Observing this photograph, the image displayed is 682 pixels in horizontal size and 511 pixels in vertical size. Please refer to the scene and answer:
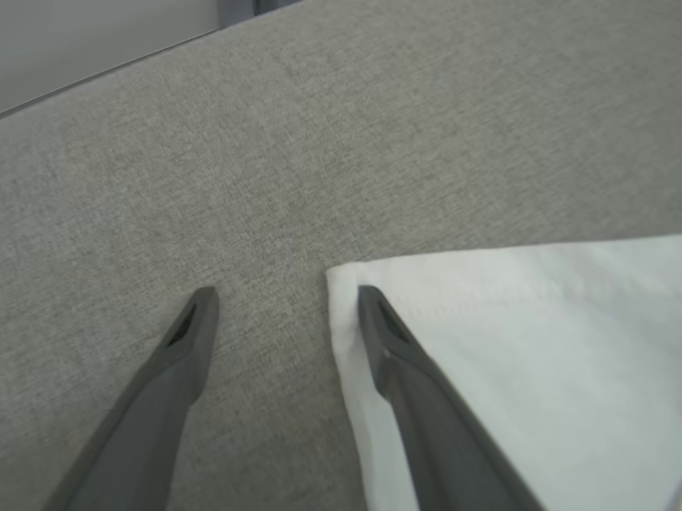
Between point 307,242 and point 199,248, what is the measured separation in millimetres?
33

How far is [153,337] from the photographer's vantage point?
90mm

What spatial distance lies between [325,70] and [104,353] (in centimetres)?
11.8

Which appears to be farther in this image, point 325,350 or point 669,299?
point 669,299

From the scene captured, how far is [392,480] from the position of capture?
0.092 meters

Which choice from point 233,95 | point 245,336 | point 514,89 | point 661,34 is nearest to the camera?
point 245,336

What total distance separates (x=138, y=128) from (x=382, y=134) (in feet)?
0.268

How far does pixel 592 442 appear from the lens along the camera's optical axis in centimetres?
10.4

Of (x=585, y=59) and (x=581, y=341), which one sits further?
(x=585, y=59)

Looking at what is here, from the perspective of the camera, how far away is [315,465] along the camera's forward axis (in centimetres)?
9.0

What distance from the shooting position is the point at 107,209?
9.7 centimetres

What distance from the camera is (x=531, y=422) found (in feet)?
0.340

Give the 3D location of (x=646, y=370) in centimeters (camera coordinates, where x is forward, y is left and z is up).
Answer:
(11.3, -9.3, -3.5)

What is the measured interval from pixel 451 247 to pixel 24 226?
13.2 cm

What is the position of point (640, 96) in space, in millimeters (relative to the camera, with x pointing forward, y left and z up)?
(160, -127, 68)

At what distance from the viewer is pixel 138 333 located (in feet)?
0.292

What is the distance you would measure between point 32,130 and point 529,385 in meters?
0.175

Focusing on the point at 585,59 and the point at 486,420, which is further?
the point at 585,59

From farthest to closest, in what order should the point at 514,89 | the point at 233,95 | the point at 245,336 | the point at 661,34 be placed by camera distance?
the point at 661,34, the point at 514,89, the point at 233,95, the point at 245,336

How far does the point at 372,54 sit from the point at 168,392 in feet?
0.437

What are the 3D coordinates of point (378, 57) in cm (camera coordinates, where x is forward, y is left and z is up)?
(13.5, -1.4, 7.4)

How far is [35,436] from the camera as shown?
0.076 m

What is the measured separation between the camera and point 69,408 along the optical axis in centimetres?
8.0
